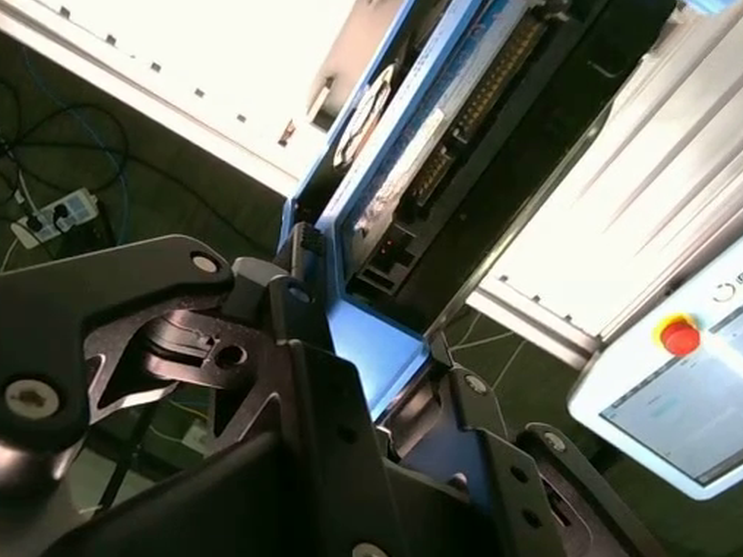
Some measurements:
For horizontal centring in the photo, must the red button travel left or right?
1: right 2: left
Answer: 2
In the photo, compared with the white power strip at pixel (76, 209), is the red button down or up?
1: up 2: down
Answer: 2
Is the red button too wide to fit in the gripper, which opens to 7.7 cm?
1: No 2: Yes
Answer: 1
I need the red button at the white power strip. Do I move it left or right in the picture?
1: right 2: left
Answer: 2
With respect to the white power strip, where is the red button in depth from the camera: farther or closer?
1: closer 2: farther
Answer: 1
